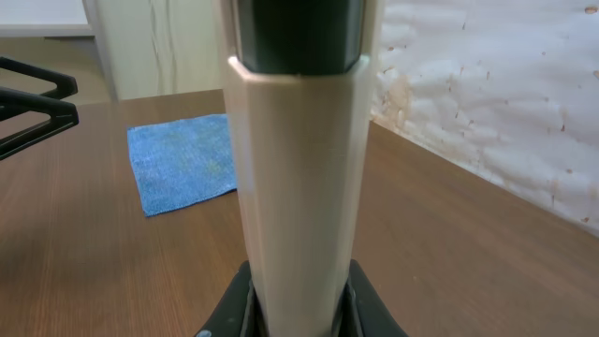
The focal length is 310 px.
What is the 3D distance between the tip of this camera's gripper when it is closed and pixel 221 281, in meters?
0.236

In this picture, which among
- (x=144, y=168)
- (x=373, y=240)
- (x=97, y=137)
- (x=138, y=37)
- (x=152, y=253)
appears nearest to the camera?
(x=152, y=253)

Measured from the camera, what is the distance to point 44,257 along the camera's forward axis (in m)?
0.324

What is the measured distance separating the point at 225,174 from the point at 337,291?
16.57 inches

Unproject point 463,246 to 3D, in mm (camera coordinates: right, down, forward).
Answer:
(198, 90, 363)

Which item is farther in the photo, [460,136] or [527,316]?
[460,136]

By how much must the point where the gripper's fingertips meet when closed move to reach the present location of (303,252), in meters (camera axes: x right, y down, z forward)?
(0.001, -0.014, -0.038)

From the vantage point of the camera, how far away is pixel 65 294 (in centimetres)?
28.8

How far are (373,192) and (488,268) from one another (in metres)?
0.170

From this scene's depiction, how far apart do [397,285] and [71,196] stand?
0.433 meters

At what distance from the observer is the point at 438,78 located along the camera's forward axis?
1.768 ft

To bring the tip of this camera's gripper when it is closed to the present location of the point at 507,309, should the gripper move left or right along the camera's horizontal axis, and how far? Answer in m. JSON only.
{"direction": "right", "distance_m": 0.201}

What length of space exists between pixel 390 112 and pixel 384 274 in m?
0.411

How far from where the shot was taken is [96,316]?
0.270 meters

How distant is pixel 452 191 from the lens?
1.517 feet

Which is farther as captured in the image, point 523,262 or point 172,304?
point 523,262

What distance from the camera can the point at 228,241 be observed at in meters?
0.356

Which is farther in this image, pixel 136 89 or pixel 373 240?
pixel 136 89

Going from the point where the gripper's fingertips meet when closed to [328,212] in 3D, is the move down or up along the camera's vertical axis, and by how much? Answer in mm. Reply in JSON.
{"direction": "up", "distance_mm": 23}

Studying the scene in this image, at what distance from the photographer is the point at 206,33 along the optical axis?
4.921ft

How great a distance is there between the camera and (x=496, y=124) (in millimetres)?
469

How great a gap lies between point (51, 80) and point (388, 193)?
41.5 centimetres

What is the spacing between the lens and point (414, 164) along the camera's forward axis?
1.738 ft

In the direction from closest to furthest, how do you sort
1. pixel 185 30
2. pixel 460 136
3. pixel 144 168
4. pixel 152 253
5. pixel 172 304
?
1. pixel 172 304
2. pixel 152 253
3. pixel 144 168
4. pixel 460 136
5. pixel 185 30

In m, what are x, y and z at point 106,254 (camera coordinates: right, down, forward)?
(-0.209, 0.091, 0.332)

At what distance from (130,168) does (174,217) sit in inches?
6.15

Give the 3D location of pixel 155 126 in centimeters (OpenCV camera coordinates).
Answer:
(-28.5, -8.8, 61.6)
